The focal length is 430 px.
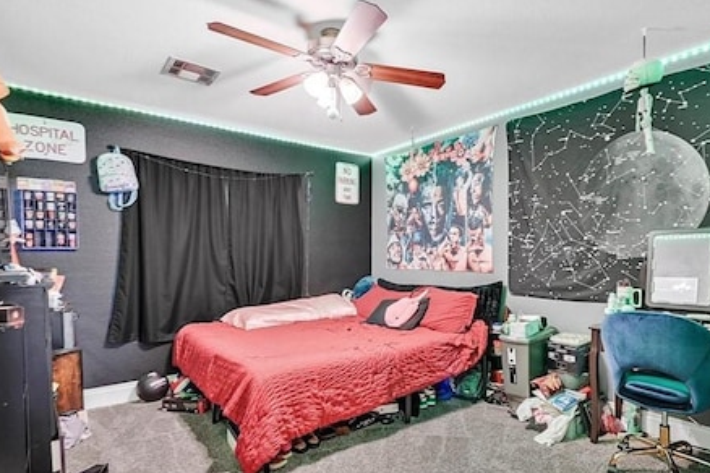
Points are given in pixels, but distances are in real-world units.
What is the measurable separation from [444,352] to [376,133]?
2.23 meters

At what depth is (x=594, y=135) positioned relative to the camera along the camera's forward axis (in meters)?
2.86

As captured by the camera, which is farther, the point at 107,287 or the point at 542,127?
the point at 107,287

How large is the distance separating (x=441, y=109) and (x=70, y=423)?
3.35 m

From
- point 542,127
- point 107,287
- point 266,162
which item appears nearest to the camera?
point 542,127

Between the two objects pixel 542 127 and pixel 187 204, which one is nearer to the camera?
pixel 542 127

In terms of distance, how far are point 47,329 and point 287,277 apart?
94.8 inches

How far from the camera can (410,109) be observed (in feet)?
11.5

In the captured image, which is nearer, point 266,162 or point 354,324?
point 354,324

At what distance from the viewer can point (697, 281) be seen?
222 cm

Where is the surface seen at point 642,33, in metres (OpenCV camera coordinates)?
(1.54, -1.08, 2.17)

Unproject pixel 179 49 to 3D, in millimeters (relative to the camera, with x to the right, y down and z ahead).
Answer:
(-953, -1040, 2700)

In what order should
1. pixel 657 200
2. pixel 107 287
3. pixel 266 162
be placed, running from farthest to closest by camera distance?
pixel 266 162 → pixel 107 287 → pixel 657 200

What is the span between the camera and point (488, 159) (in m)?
3.68

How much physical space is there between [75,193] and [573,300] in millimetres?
3866

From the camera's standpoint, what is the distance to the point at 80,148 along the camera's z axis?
372 centimetres

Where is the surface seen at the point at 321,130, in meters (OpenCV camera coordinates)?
(-0.27, -0.98, 4.23)

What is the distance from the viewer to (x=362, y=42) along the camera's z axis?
2.09 meters

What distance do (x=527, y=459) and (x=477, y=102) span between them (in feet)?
8.31

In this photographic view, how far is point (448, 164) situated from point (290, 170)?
161 centimetres

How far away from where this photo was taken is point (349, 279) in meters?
4.96

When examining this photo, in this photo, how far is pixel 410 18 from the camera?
86.3 inches

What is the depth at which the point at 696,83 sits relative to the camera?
7.72 feet
